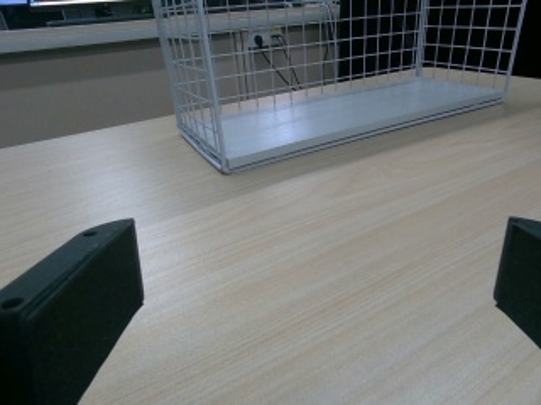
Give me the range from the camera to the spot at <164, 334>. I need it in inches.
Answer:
6.9 inches
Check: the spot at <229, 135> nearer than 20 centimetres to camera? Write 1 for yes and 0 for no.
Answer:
0
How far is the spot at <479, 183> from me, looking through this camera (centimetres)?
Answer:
28.6 centimetres
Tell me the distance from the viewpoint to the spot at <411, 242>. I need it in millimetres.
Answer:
225 millimetres
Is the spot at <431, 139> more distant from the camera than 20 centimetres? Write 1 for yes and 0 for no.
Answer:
1
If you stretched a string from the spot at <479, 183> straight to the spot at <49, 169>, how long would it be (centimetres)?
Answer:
40.6 centimetres
